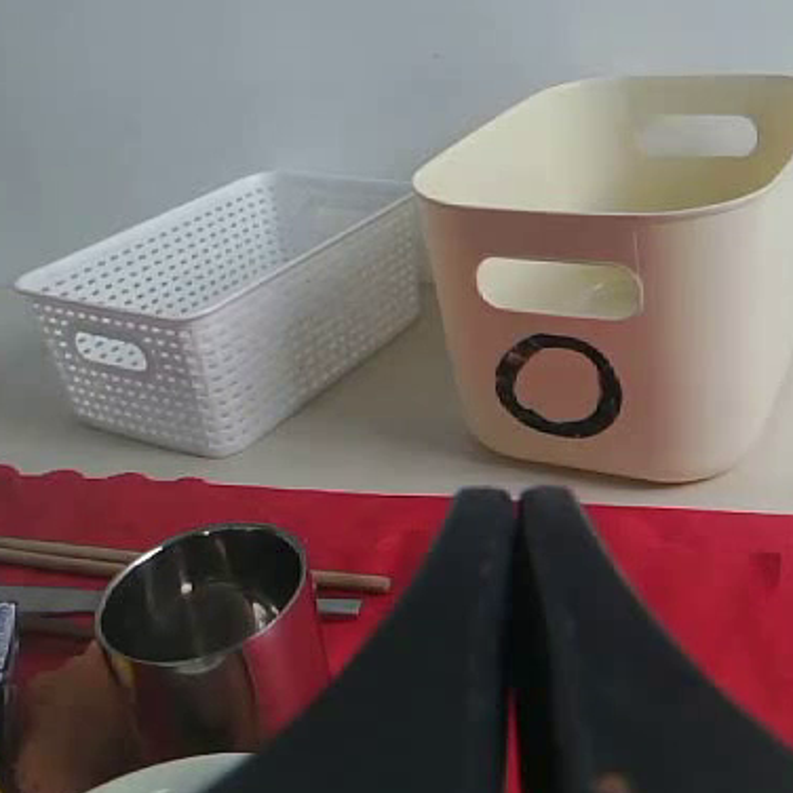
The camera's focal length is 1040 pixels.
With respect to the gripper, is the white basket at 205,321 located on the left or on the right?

Left!

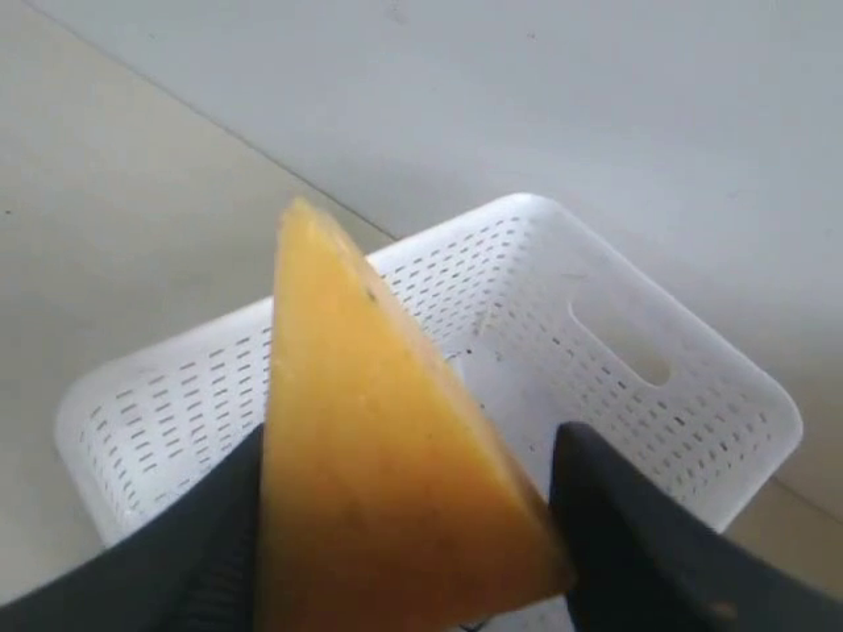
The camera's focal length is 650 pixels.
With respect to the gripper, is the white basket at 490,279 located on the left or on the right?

Right!

